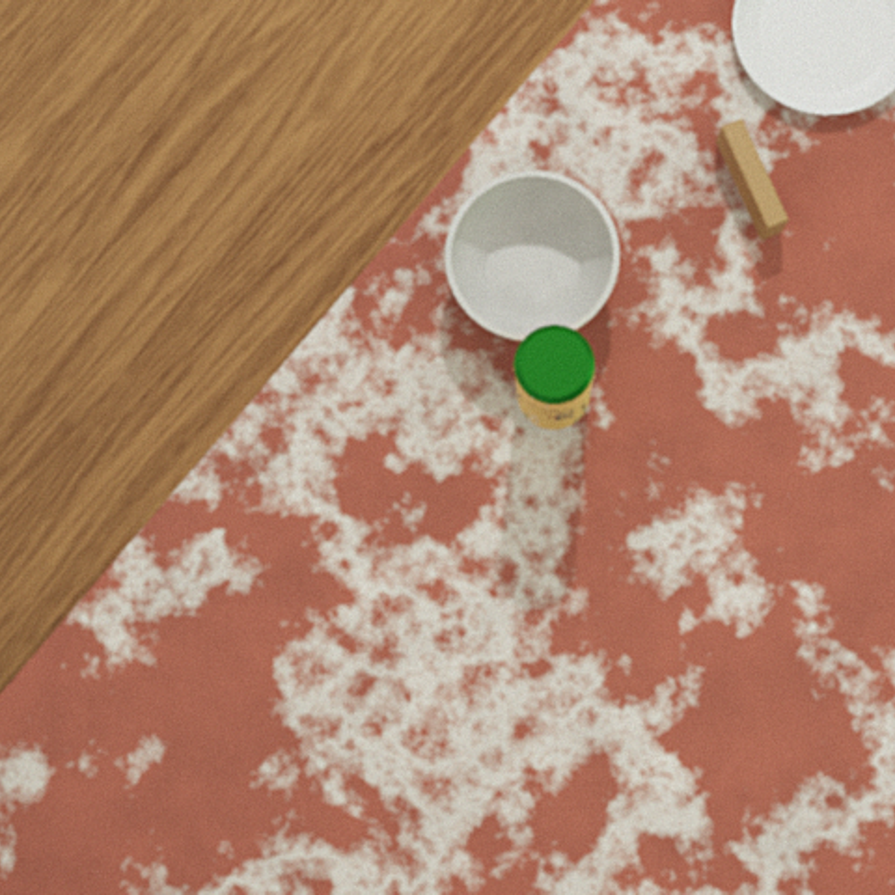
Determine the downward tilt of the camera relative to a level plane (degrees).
82
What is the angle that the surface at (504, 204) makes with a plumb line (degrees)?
30
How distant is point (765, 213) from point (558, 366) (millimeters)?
221
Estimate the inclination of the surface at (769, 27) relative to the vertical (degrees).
90
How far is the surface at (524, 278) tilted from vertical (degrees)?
90
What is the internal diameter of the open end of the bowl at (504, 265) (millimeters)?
116
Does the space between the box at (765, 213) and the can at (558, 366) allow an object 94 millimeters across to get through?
yes
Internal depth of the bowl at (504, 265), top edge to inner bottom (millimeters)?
45
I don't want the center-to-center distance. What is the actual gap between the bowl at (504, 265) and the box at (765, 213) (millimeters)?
104
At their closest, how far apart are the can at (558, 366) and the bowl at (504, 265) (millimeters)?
5
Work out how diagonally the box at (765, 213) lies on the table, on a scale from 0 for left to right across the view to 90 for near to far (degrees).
68
